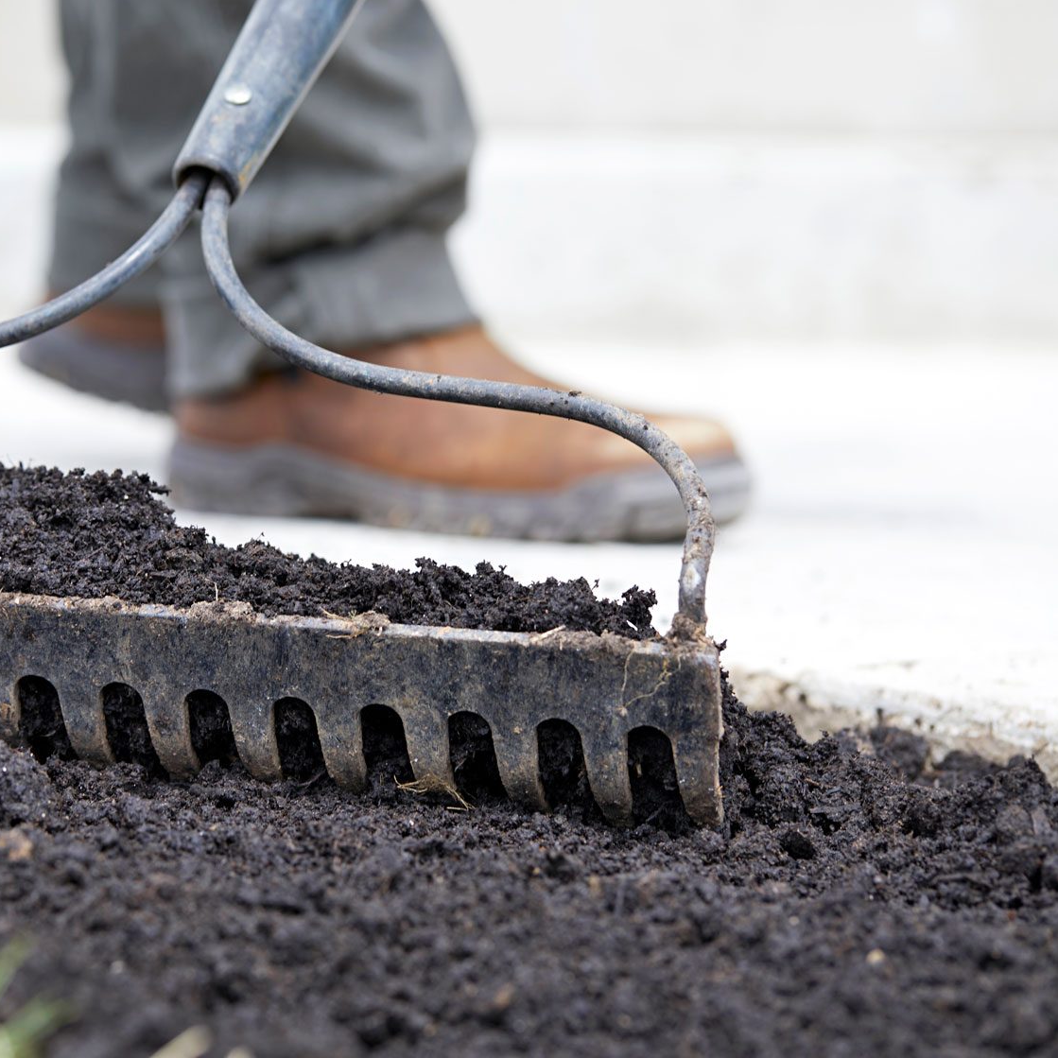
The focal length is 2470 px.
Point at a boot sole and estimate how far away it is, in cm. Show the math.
Pixel: (445, 506)
Endpoints: (169, 480), (741, 511)
Apparent size = √((741 − 169)² + (511 − 480)²) = 573 px
Physical size ≈ 25.9 cm
Depth = focal length × physical size / apparent size = 2470 × 25.9 / 573 = 111.6 cm
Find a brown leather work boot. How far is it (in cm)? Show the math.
Pixel: (440, 455)
Endpoints: (180, 434), (746, 480)
Apparent size = √((746 − 180)² + (480 − 434)²) = 568 px
Physical size ≈ 25.7 cm
Depth = focal length × physical size / apparent size = 2470 × 25.7 / 568 = 111.8 cm
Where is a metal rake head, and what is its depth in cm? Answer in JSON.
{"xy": [95, 655], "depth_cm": 81.5}
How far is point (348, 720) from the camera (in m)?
0.81
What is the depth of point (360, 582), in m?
0.83
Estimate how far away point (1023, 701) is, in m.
0.87
